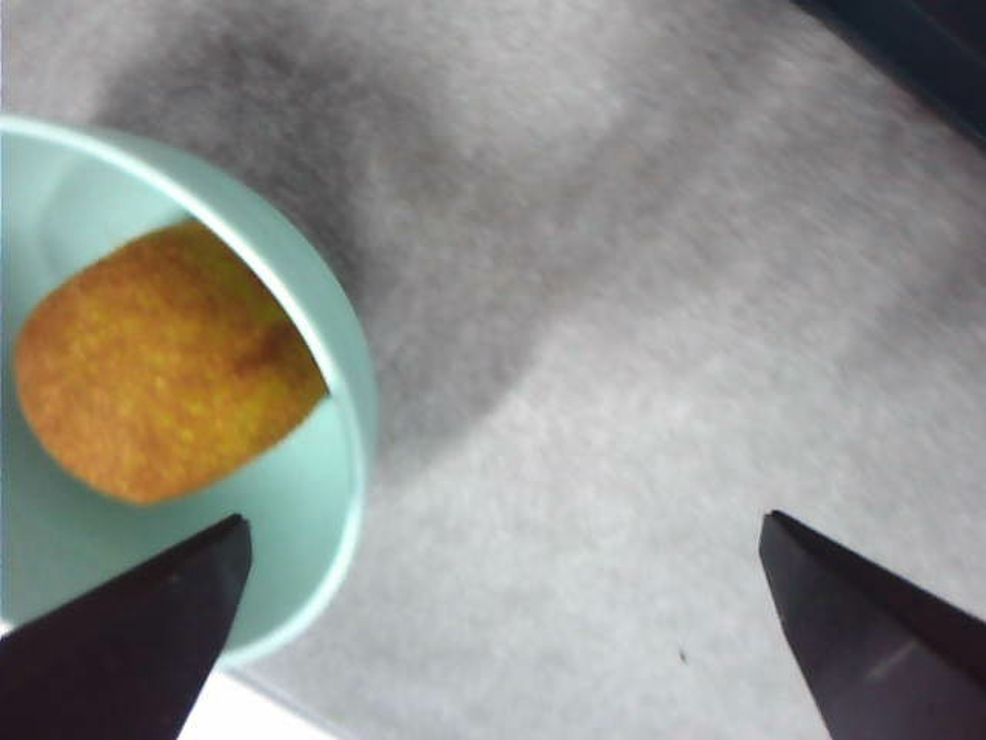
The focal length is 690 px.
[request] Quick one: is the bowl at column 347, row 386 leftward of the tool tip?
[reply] Yes
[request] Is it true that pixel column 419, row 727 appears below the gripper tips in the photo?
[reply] Yes
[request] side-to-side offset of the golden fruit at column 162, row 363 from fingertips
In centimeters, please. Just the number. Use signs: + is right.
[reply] -7.1
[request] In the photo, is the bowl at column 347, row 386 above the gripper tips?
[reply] Yes
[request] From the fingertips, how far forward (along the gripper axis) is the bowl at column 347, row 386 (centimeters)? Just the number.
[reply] 1.4
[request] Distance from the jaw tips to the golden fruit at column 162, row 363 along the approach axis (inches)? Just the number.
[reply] 1.1
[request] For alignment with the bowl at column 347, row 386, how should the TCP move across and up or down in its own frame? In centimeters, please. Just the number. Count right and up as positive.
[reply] -3.0, 2.3
